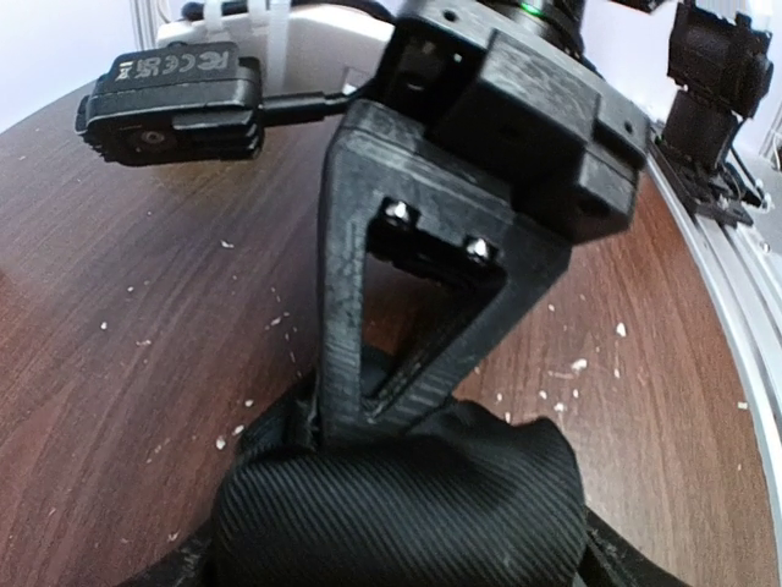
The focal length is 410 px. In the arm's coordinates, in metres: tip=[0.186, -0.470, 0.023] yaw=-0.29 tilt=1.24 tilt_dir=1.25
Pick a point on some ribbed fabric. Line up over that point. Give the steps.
Ribbed fabric: pixel (468, 500)
Where the gripper would land: (406, 519)
Gap right in the image ~ 0.007 m
Gap up in the image ~ -0.007 m, after correcting for the viewing angle (in raw pixels, the point is above the landing spot)
Image right, in the arm's axes = (cos(yaw), sin(yaw)) = (cos(-0.29), sin(-0.29)) = (0.958, -0.286)
Image up, in the arm's axes = (-sin(yaw), cos(yaw)) = (0.286, 0.958)
Move = gap right * image right + gap up * image up = 0.007 * (0.958, -0.286) + (-0.007) * (0.286, 0.958) = (0.005, -0.009) m
Target = tip + move = (0.186, -0.470) + (0.005, -0.009) = (0.191, -0.479) m
Distance to move = sqrt(0.005**2 + (-0.009)**2) = 0.010 m
Lined up before the move (within 0.02 m)? 0.010 < 0.02, so yes
